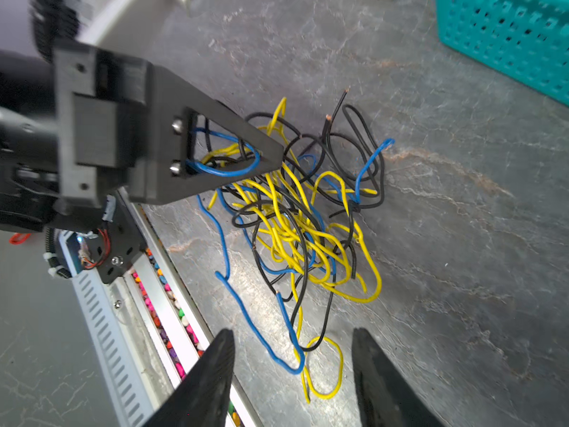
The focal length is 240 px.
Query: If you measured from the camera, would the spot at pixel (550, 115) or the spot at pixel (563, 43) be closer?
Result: The spot at pixel (563, 43)
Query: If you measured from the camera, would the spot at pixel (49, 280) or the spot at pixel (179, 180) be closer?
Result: The spot at pixel (179, 180)
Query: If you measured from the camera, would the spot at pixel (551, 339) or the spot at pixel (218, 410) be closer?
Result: The spot at pixel (218, 410)
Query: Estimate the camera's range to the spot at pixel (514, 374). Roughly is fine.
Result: Approx. 18 centimeters
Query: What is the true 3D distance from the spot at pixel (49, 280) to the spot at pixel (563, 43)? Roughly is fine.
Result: Approx. 61 centimeters
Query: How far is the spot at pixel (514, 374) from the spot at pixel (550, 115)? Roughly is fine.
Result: Approx. 21 centimeters
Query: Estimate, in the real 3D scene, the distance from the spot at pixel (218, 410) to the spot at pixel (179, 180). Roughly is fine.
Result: Approx. 10 centimeters
